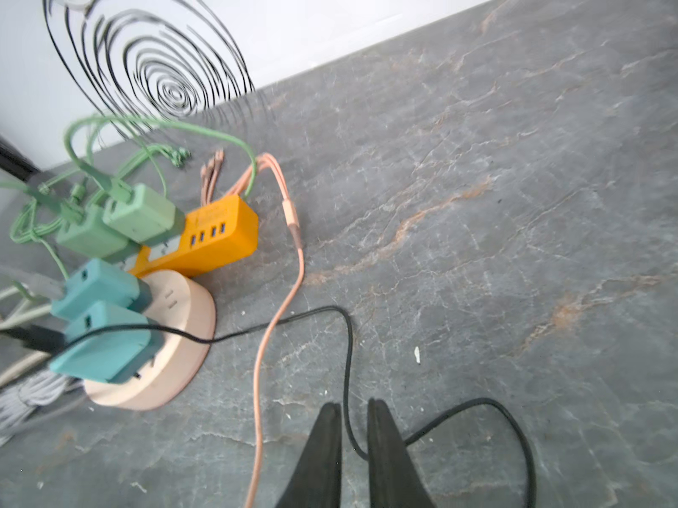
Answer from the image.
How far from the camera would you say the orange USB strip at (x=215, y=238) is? 25.1 cm
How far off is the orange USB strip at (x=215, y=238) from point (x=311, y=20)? 34.4 cm
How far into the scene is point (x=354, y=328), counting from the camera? 19.6 cm
